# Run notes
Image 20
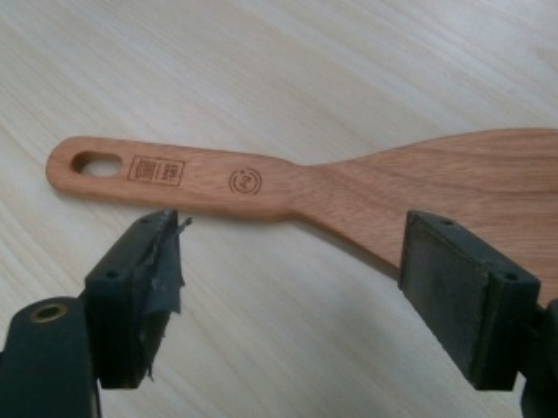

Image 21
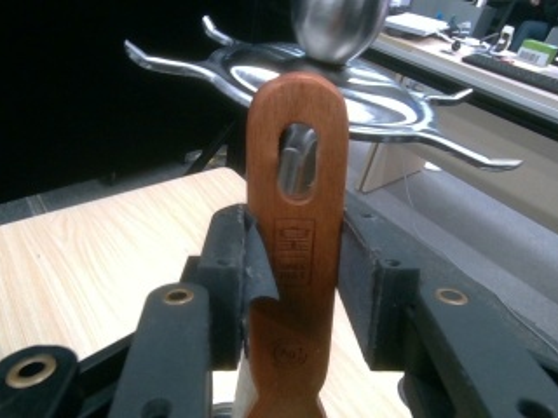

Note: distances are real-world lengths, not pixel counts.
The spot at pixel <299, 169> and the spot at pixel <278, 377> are 5.4 cm apart.
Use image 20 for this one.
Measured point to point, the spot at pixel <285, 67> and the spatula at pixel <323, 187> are 6.4 cm apart.
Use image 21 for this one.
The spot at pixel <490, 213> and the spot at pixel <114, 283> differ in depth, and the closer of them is the spot at pixel <114, 283>.
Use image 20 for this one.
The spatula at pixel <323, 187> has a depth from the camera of 13.6 cm.
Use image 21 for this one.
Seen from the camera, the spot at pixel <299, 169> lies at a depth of 8.5 cm.
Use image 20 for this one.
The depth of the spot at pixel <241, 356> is 12.2 cm.
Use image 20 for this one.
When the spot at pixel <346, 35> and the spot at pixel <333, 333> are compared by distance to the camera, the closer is the spot at pixel <333, 333>.
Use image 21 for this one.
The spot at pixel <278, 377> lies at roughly 9.8 cm from the camera.
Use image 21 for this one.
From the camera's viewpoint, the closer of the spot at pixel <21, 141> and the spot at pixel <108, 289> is the spot at pixel <108, 289>.
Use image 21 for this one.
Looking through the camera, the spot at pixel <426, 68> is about 108.7 cm away.
